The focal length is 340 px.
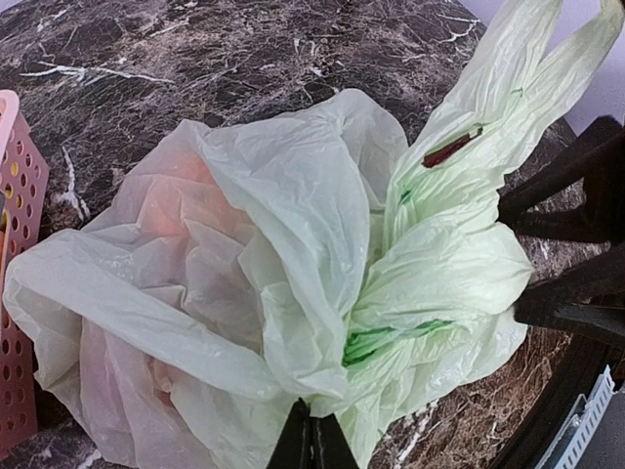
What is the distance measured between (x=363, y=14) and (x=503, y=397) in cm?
43.8

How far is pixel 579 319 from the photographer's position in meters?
0.093

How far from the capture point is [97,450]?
0.154 meters

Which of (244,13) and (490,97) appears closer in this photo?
(490,97)

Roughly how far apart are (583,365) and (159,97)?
50.2 cm

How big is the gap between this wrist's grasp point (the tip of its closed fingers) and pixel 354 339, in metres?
0.027

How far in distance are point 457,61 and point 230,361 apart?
0.436 meters

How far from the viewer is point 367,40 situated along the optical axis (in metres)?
0.327

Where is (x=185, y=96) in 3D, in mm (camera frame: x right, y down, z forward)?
(-98, -115, 248)

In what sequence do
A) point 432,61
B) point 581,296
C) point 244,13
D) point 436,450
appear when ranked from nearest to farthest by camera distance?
point 581,296 < point 436,450 < point 244,13 < point 432,61

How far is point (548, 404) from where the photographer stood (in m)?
0.237

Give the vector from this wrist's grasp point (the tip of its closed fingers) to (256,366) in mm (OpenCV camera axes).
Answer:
(-17, -15, 2)

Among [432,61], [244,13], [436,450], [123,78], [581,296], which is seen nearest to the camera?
[581,296]

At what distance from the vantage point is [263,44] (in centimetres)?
28.7

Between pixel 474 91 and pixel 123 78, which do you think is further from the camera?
pixel 123 78

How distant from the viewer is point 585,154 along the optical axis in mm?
103

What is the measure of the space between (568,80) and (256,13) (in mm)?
320

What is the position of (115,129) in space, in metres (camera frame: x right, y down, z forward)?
(-0.147, -0.083, 0.225)

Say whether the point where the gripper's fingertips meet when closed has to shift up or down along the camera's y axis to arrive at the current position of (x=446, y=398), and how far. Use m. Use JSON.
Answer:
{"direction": "down", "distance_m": 0.069}

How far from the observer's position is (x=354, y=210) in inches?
4.35

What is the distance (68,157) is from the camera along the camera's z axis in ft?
0.684

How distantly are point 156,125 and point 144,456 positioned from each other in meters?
0.224

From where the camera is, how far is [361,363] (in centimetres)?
9.7

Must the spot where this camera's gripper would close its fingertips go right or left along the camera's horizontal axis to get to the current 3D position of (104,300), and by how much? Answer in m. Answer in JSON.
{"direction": "left", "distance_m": 0.067}

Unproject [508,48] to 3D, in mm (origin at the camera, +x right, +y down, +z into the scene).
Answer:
(71, -65, 88)

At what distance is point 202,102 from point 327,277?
21.4 centimetres
